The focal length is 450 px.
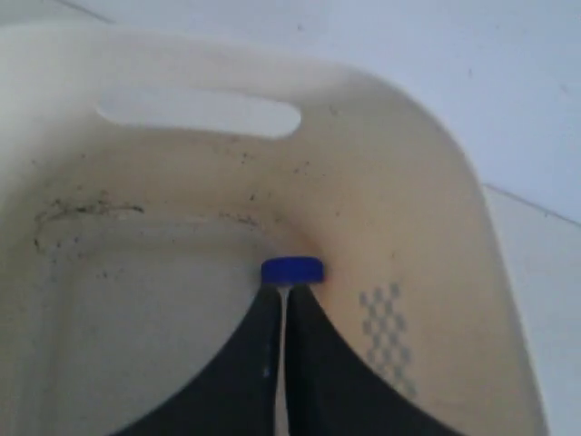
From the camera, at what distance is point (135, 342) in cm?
22.3

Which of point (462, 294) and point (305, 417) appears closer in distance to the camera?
point (305, 417)

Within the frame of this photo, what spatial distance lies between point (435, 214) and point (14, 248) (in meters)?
0.20

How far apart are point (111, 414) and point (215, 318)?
6.3cm

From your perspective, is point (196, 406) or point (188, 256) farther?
point (188, 256)

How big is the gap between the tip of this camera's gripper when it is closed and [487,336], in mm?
93

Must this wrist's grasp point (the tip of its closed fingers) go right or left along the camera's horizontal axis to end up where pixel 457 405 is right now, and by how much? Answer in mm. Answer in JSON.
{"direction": "right", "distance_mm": 67}

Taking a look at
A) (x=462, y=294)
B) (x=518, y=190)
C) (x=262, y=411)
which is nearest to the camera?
(x=262, y=411)

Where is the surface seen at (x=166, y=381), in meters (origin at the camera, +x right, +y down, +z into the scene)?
(-0.060, 0.089, 0.220)

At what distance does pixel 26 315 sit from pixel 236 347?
175 mm

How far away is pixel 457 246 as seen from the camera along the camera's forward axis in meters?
0.19

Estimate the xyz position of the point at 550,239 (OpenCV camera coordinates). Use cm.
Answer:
(19.0, 3.0, 32.8)

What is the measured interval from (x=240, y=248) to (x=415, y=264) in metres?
0.10

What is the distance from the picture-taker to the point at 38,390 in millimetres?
205

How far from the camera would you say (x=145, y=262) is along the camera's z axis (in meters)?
0.24

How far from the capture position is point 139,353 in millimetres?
221

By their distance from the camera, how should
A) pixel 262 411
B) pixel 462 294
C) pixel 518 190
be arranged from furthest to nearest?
pixel 518 190 → pixel 462 294 → pixel 262 411

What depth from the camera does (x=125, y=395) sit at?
21.3 centimetres

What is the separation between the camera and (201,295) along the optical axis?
0.24 m

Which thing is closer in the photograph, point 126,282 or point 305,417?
point 305,417

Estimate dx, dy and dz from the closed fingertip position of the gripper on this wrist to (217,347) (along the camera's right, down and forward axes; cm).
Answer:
(-3.7, 4.6, 11.3)

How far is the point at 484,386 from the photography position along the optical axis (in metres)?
0.17

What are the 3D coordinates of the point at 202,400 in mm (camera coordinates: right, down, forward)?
(-13, 30, 67)

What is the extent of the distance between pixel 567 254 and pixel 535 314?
6.0cm

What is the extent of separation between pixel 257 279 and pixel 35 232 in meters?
0.12

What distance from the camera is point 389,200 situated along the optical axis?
0.680 ft

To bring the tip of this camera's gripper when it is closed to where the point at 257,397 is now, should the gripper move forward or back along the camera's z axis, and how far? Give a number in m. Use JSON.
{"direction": "back", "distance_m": 0.052}
